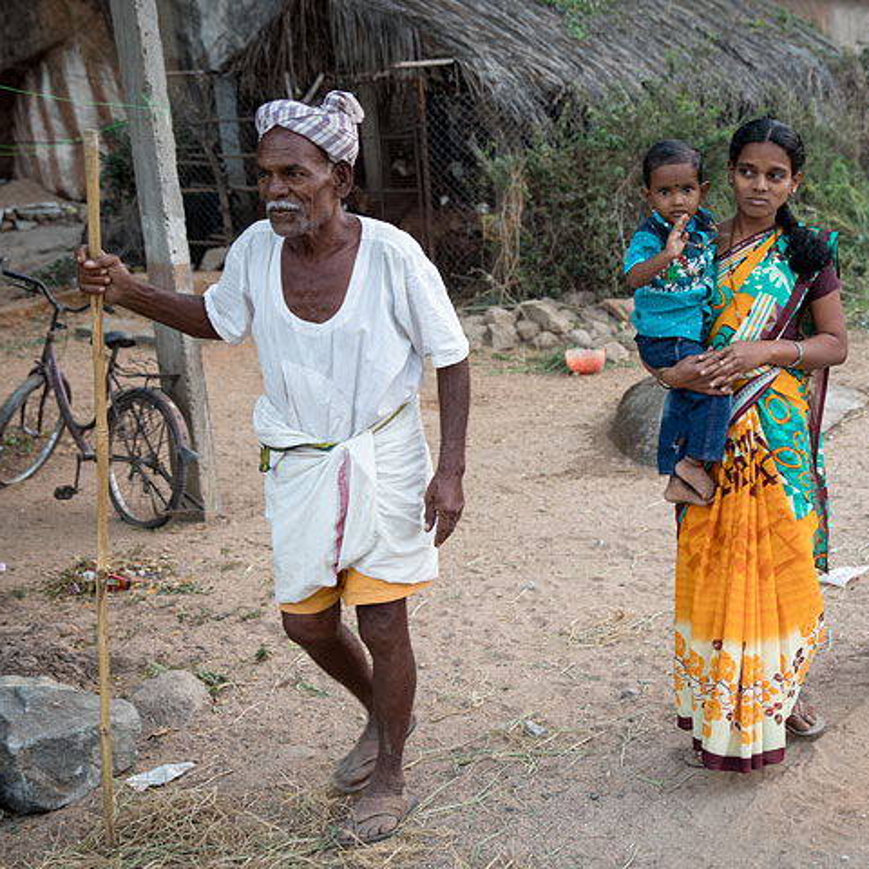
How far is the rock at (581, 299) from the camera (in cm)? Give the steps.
Edge pixels: (561, 300), (596, 299)
Actual span: about 36.6 cm
Apparent span = sqrt((596 - 561)^2 + (300 - 299)^2) = 35 px
Focal length: about 990 px
Distance = focal length * actual span / apparent span = 990 * 36.6 / 35 = 1035.3 cm
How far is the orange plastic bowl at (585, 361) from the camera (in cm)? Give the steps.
Edge pixels: (564, 361), (605, 361)
Actual span: about 35.4 cm
Apparent span = 605 - 564 = 41 px
Distance = focal length * actual span / apparent span = 990 * 35.4 / 41 = 854.8 cm
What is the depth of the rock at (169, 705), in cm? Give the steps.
Edge pixels: (138, 714), (205, 684)
Actual span: about 24.9 cm
Apparent span = sqrt((205 - 138)^2 + (714 - 684)^2) = 73 px
Distance = focal length * actual span / apparent span = 990 * 24.9 / 73 = 337.7 cm
